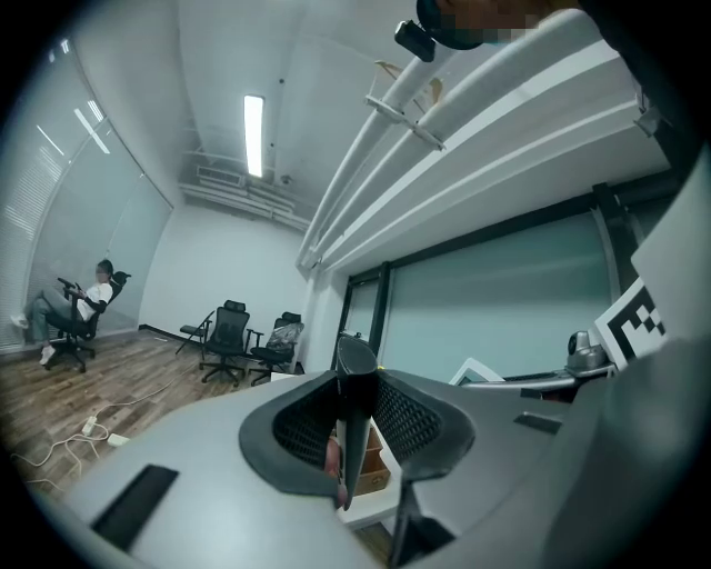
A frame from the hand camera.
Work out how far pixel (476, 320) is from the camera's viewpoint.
85.6 centimeters.
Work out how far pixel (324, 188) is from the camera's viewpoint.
269.3 centimeters.
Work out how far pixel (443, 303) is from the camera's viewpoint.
109.4 centimeters.
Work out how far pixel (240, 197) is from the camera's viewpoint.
249.2 centimeters.
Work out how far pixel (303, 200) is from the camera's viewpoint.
293.8 centimeters.
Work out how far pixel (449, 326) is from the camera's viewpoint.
101.3 centimeters.
